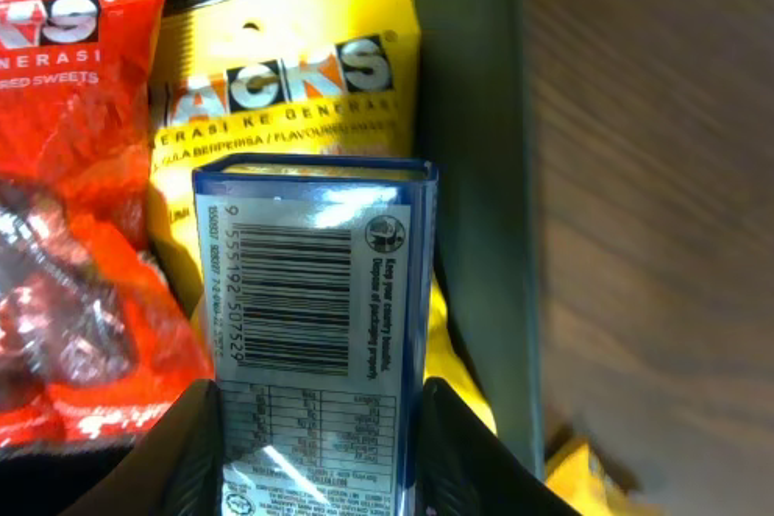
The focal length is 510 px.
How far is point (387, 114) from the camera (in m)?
0.161
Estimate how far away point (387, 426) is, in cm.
8.4
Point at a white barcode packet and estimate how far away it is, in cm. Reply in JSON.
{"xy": [314, 222], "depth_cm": 7.4}
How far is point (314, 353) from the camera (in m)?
0.081
